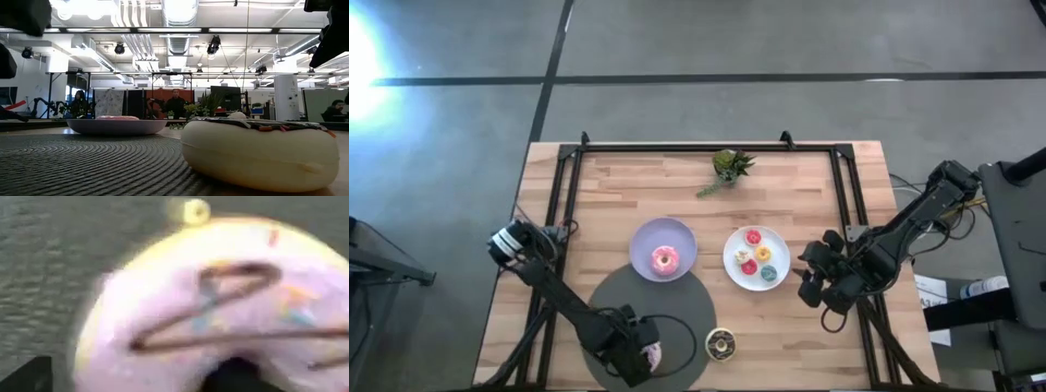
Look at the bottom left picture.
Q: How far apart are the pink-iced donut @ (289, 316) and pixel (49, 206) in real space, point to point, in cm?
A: It's about 7.5cm.
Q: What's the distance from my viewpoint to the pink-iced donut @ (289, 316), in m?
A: Somewhere near 0.104m.
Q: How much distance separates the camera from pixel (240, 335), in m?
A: Around 0.103m.
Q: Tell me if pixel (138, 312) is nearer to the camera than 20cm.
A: Yes
